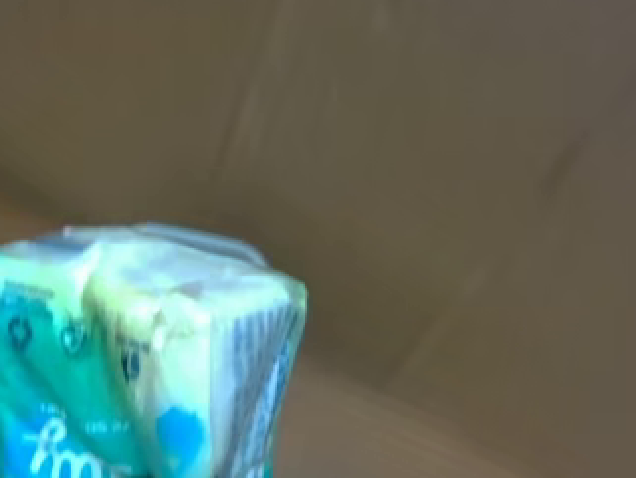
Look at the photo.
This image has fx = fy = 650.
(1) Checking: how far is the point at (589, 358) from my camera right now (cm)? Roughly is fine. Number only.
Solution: 36
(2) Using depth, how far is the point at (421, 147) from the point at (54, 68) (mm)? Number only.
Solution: 214
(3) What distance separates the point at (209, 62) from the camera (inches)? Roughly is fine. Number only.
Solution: 13
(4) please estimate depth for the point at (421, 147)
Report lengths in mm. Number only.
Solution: 321
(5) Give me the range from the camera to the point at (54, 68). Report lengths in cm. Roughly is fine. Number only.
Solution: 36
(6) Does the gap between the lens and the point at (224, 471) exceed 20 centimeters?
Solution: no
